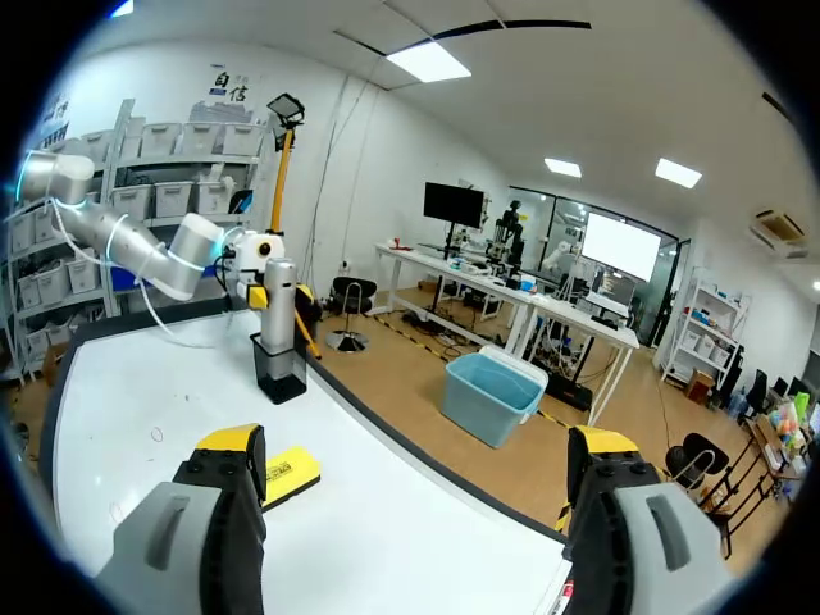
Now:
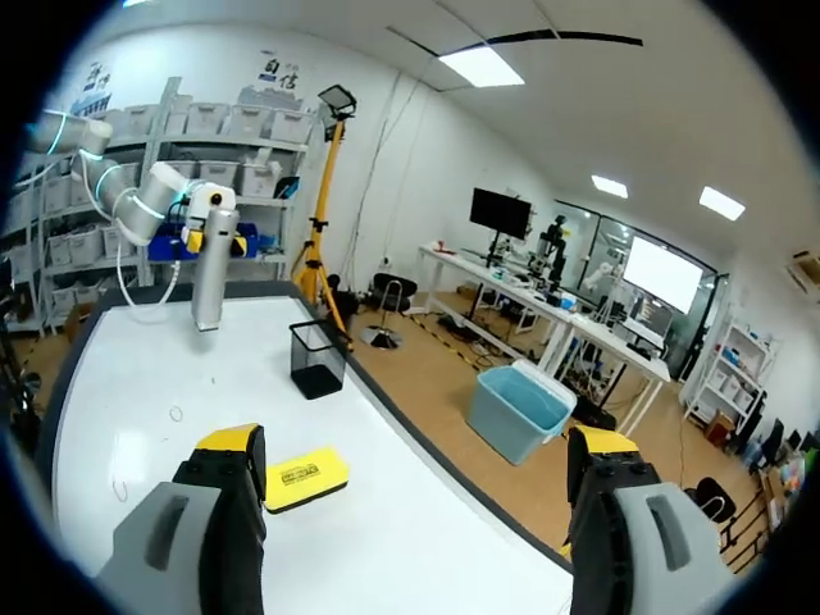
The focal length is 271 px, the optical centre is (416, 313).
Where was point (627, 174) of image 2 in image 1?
[578, 155]
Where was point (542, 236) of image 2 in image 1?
[498, 223]
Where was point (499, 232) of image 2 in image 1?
[454, 223]
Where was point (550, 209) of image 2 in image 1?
[504, 195]
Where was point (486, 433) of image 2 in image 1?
[462, 421]
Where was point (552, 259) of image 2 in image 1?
[510, 244]
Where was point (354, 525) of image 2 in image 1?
[332, 517]
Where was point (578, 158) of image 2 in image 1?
[529, 144]
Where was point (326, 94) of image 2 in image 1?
[274, 103]
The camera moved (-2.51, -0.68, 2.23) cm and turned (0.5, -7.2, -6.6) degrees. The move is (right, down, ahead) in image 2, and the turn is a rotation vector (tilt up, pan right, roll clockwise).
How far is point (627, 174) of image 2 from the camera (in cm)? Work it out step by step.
Match in image 1: (578, 155)
Lens distortion: too large to triangulate
Depth ≈ 265.5 cm
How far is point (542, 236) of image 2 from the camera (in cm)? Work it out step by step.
Match in image 1: (498, 223)
Lens distortion: too large to triangulate
Depth ≈ 349.3 cm
